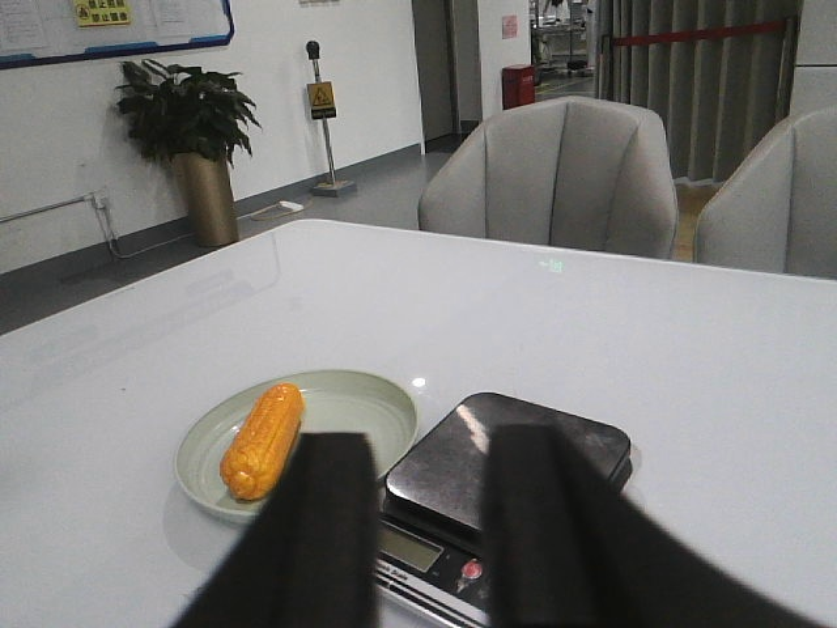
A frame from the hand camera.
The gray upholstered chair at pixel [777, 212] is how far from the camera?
About 100.3 cm.
